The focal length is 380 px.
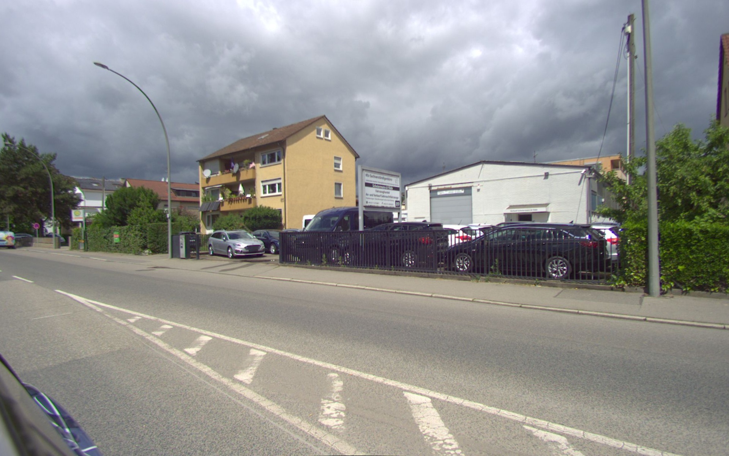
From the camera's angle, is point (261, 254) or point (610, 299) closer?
point (610, 299)

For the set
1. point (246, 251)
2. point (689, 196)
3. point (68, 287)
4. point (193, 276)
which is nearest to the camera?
point (689, 196)

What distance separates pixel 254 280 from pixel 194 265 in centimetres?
712

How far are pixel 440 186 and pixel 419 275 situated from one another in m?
23.6

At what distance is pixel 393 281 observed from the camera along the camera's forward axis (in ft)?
35.8

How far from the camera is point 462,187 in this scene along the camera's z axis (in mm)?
32447

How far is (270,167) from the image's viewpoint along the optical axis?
3503 centimetres

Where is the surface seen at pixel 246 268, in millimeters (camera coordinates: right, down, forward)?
(-4831, 1720, 16241)

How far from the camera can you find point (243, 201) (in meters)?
37.0

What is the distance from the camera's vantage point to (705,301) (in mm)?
7201

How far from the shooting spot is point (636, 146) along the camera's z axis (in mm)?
9474

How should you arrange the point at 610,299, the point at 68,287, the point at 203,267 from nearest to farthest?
the point at 610,299 → the point at 68,287 → the point at 203,267

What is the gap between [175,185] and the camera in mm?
69489

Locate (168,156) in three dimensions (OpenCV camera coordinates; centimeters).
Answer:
(-1094, -390, 2170)

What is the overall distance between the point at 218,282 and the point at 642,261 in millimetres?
11241

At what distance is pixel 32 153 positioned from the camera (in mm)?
44480

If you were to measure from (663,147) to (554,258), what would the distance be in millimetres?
3382

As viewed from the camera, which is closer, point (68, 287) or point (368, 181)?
point (68, 287)

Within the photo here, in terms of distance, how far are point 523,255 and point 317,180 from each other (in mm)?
28472

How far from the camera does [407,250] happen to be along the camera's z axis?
1335 centimetres

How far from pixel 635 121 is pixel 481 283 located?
545 centimetres

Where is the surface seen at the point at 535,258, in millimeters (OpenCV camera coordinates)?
(4578, 814, 9838)

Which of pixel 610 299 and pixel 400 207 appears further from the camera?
pixel 400 207
